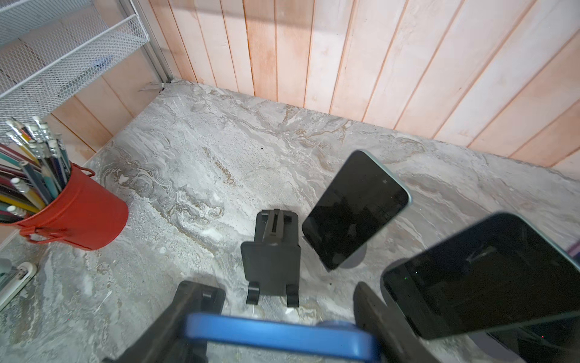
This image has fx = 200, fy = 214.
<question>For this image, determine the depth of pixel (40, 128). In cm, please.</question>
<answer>About 24.0 centimeters.</answer>
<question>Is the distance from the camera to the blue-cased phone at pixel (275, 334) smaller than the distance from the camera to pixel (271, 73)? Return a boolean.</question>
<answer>true</answer>
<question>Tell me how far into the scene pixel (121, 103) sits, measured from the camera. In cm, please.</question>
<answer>About 53.1 centimeters.</answer>
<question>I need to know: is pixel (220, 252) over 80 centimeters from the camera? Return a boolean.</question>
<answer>false</answer>
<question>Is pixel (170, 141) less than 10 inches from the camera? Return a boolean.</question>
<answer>false</answer>
